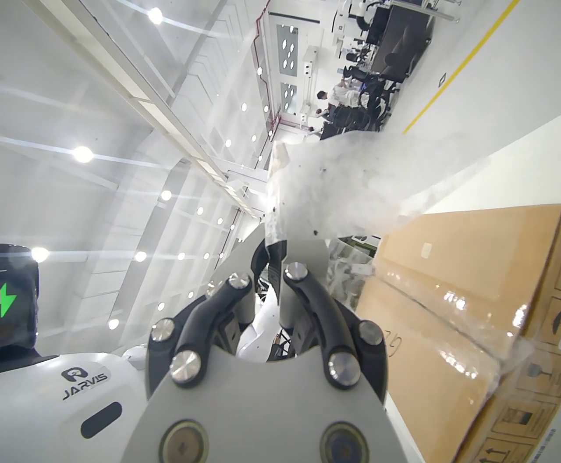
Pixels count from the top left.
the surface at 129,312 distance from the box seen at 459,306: 596.4 cm.
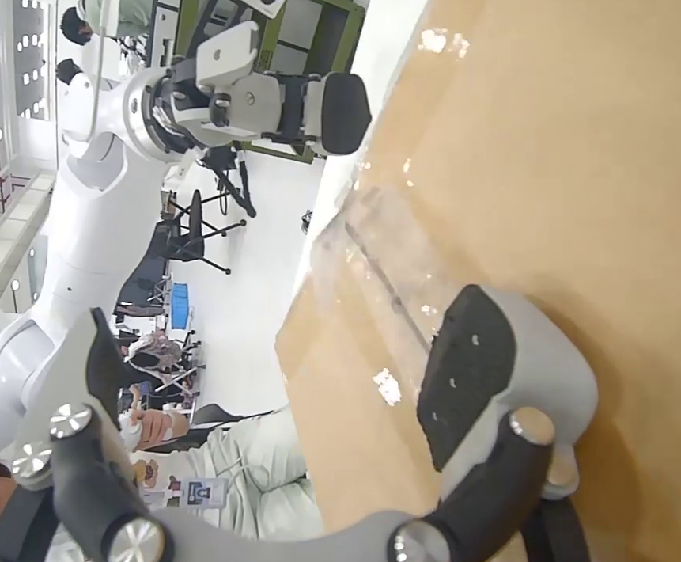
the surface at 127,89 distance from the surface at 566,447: 35.0 cm.
